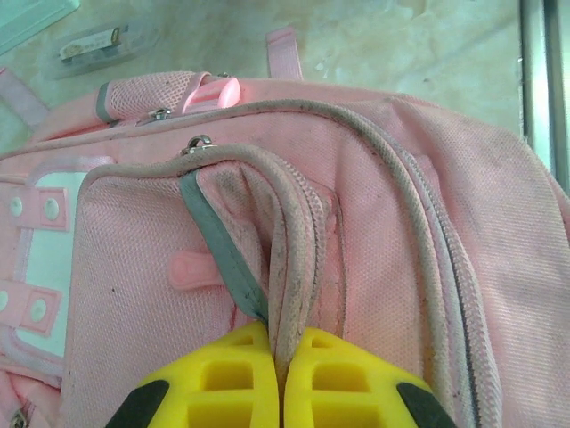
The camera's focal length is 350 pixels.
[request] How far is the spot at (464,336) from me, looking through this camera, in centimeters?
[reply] Roughly 8.6 centimeters from the viewpoint.
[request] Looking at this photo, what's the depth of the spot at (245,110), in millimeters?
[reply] About 149 millimeters from the camera.
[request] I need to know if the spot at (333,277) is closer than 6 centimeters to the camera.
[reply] No
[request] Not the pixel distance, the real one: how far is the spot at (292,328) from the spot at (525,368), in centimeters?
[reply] I get 6.6 centimeters.
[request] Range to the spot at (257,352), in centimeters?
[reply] Its depth is about 7.6 centimeters.
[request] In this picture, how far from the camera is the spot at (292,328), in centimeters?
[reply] Roughly 7.9 centimeters from the viewpoint.
